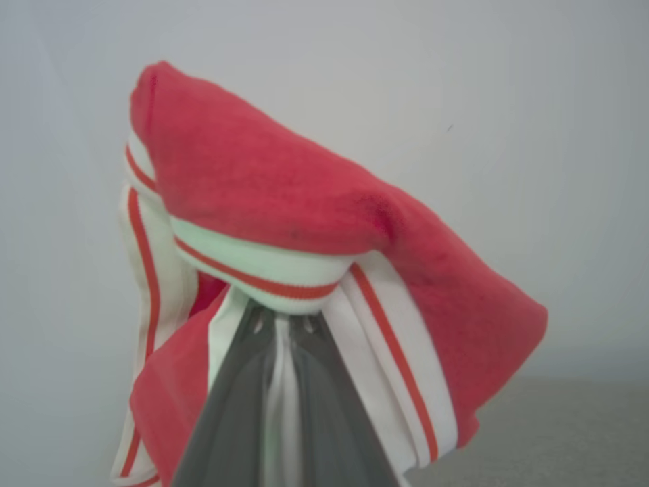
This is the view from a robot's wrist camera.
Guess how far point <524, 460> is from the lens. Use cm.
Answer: Approx. 41 cm
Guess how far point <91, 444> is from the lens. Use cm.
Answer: Approx. 55 cm
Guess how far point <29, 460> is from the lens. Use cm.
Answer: Approx. 45 cm
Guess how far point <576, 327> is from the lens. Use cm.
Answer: Approx. 55 cm
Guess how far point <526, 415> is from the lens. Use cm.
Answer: Approx. 46 cm
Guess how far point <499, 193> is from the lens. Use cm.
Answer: Approx. 47 cm
